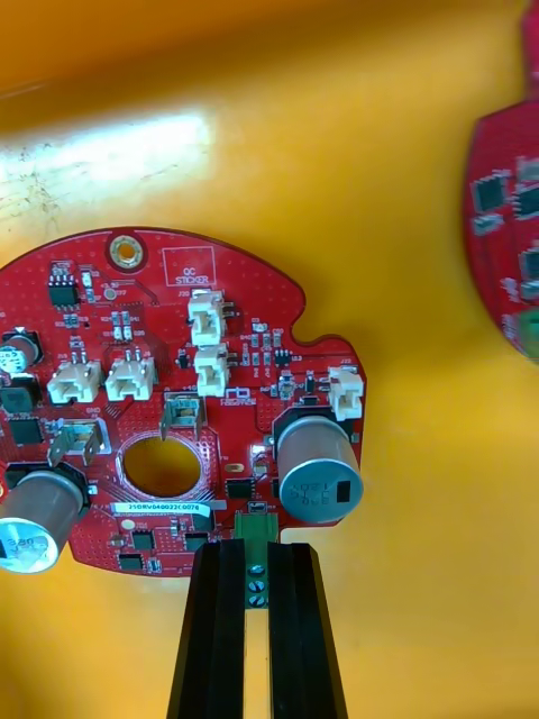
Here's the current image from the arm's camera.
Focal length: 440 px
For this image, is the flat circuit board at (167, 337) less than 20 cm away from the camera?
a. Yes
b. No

a.

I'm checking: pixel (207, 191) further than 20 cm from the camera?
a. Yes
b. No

b.

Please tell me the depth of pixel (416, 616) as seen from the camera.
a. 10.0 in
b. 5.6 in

b.

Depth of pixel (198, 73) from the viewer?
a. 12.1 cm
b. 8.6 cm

b.

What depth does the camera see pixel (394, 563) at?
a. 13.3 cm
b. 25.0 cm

a.

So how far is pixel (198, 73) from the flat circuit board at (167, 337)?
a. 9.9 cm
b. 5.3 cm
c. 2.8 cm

b.

